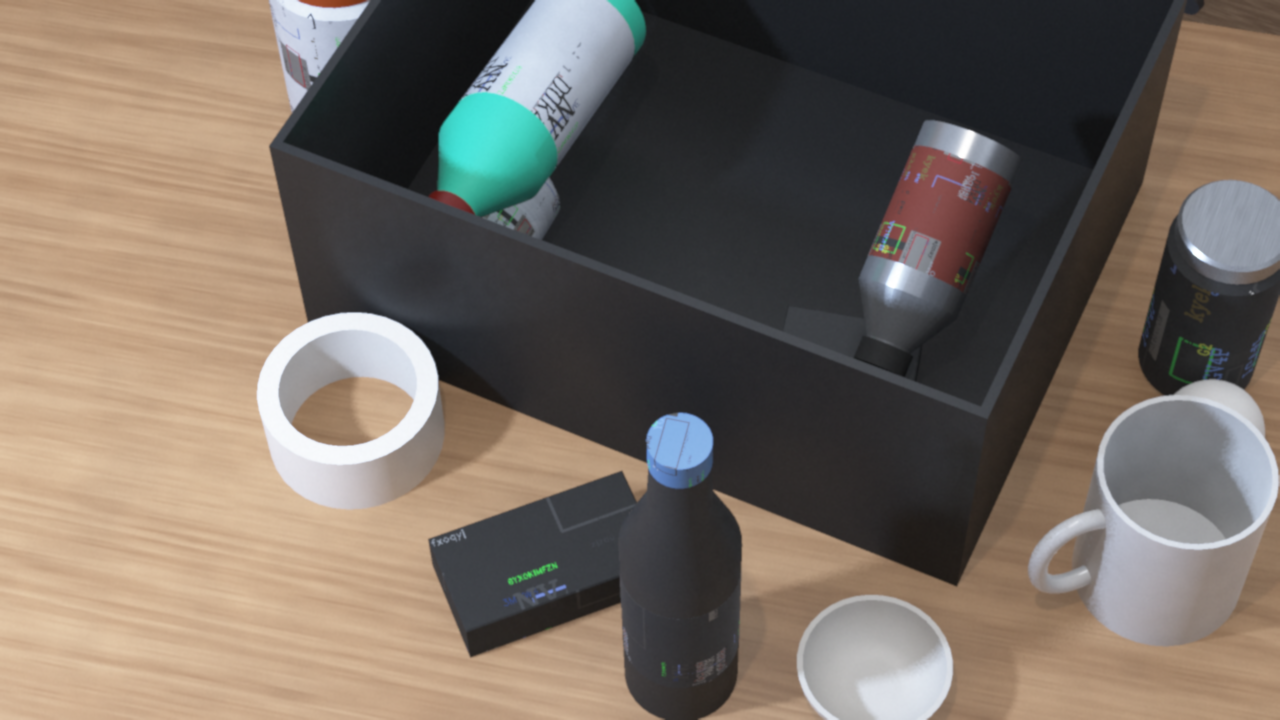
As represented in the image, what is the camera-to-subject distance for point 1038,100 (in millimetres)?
1511

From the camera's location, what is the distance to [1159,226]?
151.8 centimetres

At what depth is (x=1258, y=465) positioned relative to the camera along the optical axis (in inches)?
52.16

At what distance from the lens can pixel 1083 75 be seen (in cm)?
147.7

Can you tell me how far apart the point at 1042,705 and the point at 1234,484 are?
155mm

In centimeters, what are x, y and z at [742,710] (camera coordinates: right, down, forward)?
(5.4, 18.3, 135.1)

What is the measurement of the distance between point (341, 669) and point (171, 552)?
0.397ft

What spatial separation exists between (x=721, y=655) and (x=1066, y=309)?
0.276 meters

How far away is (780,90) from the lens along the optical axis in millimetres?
1576

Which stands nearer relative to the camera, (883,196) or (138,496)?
(138,496)

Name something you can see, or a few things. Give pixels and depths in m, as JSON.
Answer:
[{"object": "jar", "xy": [1214, 288], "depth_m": 1.353}]

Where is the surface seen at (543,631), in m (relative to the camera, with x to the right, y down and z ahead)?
(-0.052, 0.145, 1.378)

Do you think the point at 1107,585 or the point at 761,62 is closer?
the point at 1107,585

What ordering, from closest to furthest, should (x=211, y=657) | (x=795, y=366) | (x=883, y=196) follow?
(x=795, y=366) < (x=211, y=657) < (x=883, y=196)

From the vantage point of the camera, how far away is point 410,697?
135.8 cm

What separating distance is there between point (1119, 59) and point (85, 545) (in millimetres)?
635

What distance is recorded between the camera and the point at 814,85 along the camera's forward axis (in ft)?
5.176

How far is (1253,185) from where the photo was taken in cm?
136.6
